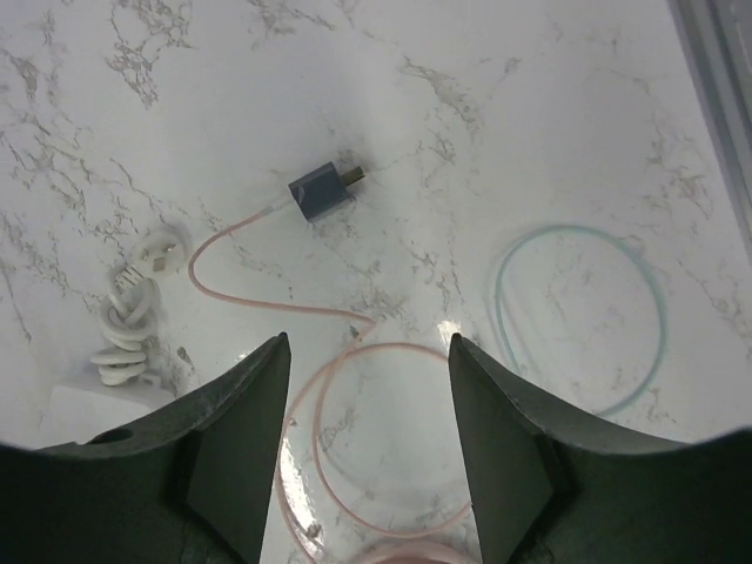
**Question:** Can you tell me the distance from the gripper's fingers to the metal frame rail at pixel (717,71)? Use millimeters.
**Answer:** 346 mm away.

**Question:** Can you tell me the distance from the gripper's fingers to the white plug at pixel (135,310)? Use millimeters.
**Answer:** 258 mm away.

